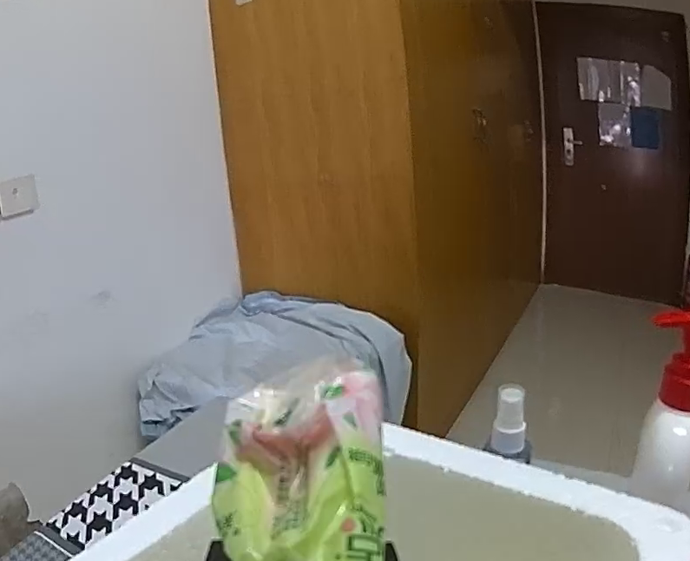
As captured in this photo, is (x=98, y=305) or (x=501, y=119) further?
(x=501, y=119)

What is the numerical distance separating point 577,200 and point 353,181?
2594 mm

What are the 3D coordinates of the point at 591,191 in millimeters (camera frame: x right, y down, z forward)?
(1685, -697, 3392)

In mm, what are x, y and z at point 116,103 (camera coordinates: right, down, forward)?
(-550, -477, 1213)

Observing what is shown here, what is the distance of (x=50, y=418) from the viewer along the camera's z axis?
1079 millimetres

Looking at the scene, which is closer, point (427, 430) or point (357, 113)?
point (357, 113)

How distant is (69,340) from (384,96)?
0.97 meters

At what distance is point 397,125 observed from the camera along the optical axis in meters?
1.32

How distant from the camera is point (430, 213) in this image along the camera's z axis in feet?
4.86

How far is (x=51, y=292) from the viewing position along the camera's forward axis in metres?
1.08

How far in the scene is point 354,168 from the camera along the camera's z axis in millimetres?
1413

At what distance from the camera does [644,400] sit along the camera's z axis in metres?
2.03

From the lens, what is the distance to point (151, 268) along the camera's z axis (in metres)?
1.35

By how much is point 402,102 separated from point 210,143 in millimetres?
582

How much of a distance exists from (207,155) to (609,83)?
2.90 meters

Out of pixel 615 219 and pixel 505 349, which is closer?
pixel 505 349

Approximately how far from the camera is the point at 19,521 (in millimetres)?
969

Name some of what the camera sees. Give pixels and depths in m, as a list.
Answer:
- spray bottle [509,428]: 0.319 m
- soft green packet [301,524]: 0.101 m
- pump bottle [674,419]: 0.245 m
